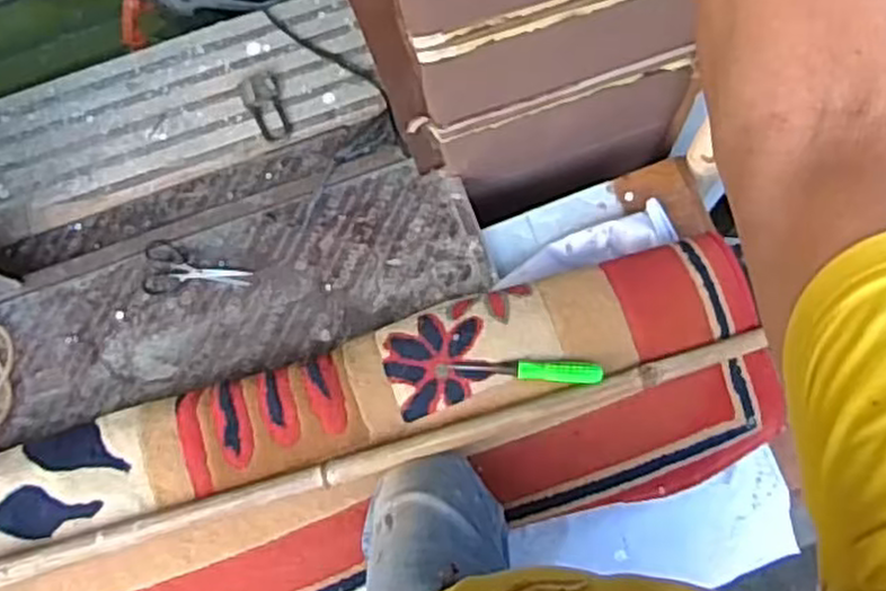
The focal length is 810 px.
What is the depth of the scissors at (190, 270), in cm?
106.8
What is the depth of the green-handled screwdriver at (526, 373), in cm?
92.7
